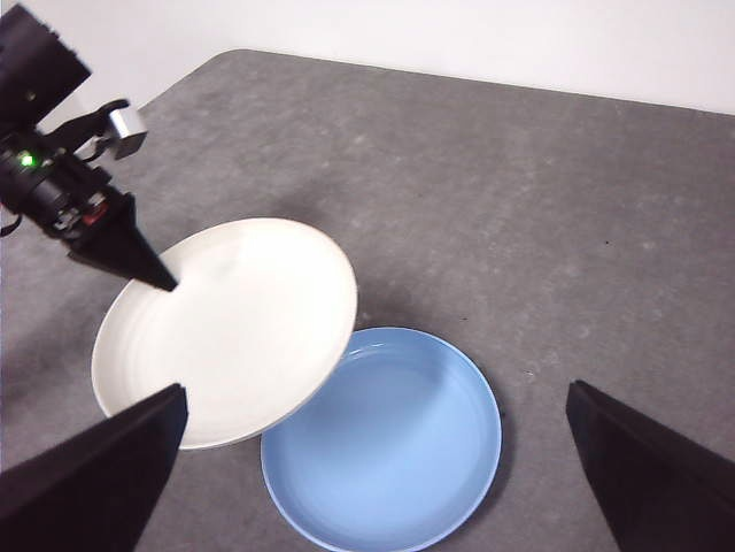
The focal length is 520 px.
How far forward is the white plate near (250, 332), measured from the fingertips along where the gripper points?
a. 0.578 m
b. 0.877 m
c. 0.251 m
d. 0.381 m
c

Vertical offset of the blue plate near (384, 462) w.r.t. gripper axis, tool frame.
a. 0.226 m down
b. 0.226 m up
a

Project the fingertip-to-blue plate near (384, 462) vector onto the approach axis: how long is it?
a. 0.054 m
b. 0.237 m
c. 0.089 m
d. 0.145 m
b

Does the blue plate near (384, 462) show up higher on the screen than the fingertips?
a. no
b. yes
a

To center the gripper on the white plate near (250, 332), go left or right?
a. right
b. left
b

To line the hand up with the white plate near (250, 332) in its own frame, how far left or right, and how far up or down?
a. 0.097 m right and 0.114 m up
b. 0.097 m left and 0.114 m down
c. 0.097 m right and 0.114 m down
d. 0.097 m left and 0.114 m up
b

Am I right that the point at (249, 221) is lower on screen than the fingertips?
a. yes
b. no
b

